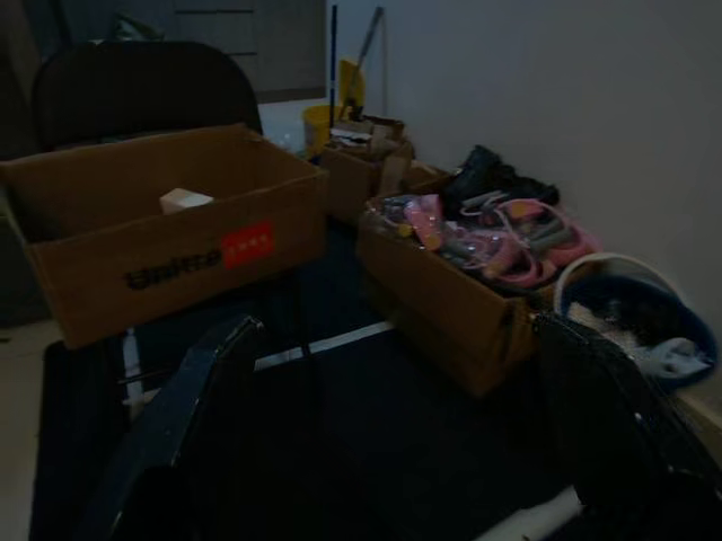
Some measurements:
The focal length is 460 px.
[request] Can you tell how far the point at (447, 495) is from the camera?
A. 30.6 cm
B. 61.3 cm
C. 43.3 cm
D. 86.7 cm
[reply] D
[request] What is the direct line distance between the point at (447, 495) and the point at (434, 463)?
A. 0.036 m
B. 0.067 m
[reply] B
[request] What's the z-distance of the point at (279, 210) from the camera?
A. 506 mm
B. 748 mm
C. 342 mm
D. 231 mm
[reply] B
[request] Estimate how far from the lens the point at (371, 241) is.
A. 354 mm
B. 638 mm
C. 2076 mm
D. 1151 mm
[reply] D
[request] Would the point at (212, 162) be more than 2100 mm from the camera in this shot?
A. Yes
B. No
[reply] B
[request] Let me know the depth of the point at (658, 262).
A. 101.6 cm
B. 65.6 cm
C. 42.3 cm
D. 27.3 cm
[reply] A
